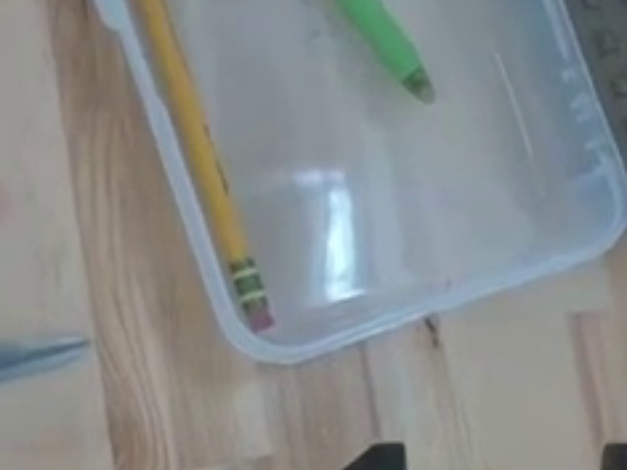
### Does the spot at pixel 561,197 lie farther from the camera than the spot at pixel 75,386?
yes

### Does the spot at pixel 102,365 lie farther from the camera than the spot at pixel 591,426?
no

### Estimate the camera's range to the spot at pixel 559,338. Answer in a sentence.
The image puts the spot at pixel 559,338 at a depth of 290 millimeters.

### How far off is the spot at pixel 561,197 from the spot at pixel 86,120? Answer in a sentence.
The straight-line distance between the spot at pixel 86,120 and the spot at pixel 561,197 is 149 millimeters.

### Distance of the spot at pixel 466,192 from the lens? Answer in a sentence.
Along the camera's viewing axis, the spot at pixel 466,192 is 286 millimeters out.

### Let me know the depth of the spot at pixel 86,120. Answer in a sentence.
The spot at pixel 86,120 has a depth from the camera of 261 millimeters.

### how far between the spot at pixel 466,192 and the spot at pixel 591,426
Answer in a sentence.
Taking depth into account, the spot at pixel 466,192 and the spot at pixel 591,426 are 92 millimeters apart.

